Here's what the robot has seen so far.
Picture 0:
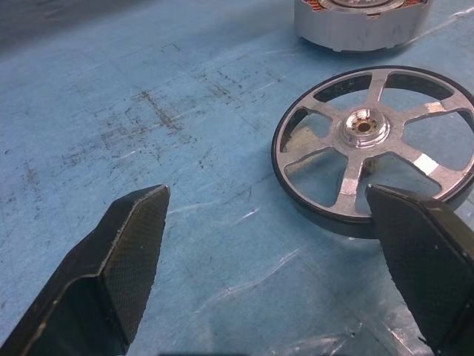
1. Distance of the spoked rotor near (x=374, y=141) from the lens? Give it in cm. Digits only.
11.6
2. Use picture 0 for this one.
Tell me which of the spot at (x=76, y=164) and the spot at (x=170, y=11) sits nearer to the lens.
spot at (x=76, y=164)
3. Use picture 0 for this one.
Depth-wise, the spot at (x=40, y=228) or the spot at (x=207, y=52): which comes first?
spot at (x=40, y=228)
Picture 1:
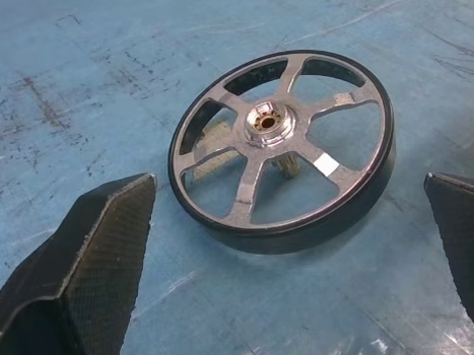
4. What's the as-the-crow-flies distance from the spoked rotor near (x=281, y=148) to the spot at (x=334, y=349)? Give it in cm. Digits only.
6.5
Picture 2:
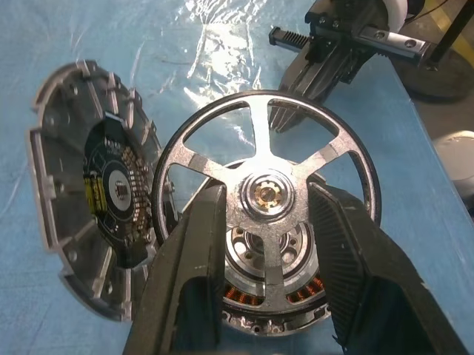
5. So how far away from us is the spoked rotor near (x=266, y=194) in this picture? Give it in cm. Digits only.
10.3
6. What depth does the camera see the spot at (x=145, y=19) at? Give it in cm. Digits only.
30.8
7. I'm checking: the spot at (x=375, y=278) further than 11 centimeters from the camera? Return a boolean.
False
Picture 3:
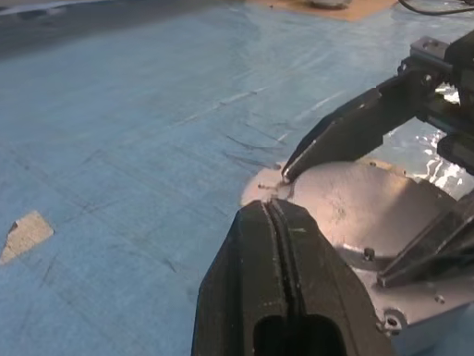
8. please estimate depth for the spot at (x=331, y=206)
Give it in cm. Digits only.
13.5
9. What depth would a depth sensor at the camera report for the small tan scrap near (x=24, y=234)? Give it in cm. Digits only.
17.7
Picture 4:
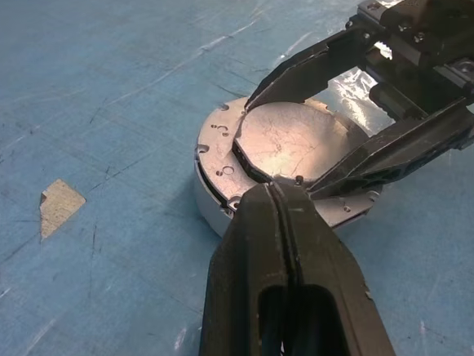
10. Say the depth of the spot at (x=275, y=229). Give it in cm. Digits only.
7.2
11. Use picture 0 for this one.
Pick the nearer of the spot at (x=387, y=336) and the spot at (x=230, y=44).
spot at (x=387, y=336)
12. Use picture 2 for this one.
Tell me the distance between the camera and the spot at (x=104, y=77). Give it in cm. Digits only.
11.0
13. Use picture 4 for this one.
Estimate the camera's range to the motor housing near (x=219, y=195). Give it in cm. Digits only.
13.9
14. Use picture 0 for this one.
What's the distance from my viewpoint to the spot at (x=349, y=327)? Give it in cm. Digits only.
10.1
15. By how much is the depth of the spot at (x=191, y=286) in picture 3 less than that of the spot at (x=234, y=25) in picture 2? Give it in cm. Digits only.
14.4
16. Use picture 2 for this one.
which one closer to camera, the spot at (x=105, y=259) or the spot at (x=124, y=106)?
spot at (x=105, y=259)
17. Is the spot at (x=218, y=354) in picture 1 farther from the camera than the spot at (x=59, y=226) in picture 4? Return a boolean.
False
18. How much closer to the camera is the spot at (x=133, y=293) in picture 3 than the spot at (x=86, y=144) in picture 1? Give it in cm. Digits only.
3.6
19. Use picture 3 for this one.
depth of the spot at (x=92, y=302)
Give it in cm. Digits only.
14.6
